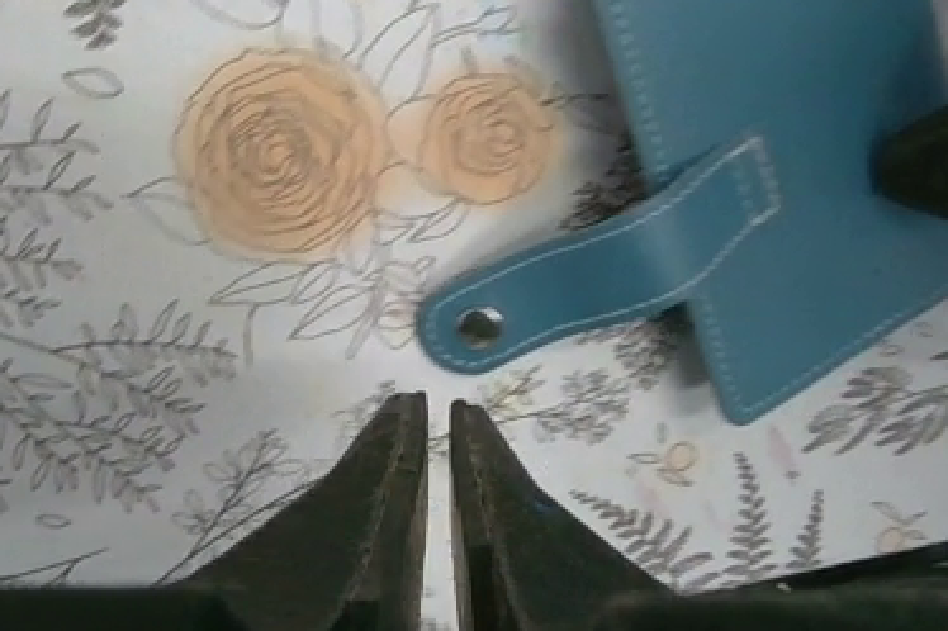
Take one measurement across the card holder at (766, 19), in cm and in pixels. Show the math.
Real size ≈ 12.5 cm
Edges: (419, 329), (938, 46)
Size in the image = √((938 - 419)² + (329 - 46)²) = 591 px
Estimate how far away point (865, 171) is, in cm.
21.0
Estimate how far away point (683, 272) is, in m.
0.194
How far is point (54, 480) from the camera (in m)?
0.191
